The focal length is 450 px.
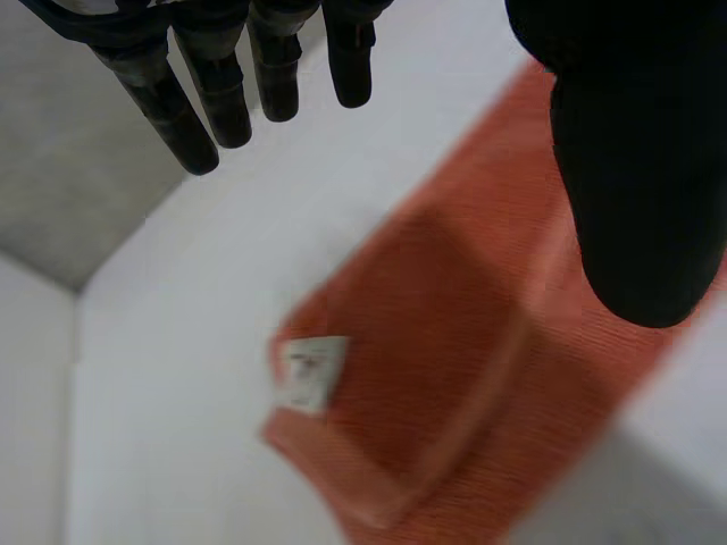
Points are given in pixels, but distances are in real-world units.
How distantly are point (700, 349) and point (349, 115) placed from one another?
1.124ft

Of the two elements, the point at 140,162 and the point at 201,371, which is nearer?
the point at 201,371

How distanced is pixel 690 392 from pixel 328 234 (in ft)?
0.762

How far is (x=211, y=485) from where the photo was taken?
0.252 metres

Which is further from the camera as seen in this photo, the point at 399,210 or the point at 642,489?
the point at 399,210

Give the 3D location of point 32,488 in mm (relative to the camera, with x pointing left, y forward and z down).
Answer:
(242, 322, 155)

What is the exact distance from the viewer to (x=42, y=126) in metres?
0.497

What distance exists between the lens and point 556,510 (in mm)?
156

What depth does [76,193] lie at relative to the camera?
0.546 m

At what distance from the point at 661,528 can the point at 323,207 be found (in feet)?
0.922

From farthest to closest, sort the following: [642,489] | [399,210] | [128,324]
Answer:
[128,324]
[399,210]
[642,489]

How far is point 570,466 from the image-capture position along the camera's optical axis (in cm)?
16.1

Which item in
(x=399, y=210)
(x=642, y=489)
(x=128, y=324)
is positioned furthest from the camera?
(x=128, y=324)

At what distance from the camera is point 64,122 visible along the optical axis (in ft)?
1.658

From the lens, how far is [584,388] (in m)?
0.173

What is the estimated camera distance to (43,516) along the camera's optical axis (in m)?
0.311

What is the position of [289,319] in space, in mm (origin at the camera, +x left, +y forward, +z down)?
(48, 283, 27)

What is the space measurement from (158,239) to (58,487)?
282mm

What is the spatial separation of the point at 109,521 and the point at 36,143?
16.96 inches

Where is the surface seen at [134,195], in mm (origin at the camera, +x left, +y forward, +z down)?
(302, 583, -106)

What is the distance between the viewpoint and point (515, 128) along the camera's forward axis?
26.8 cm

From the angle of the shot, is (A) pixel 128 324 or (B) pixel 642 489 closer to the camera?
(B) pixel 642 489

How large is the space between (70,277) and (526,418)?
2.017 ft
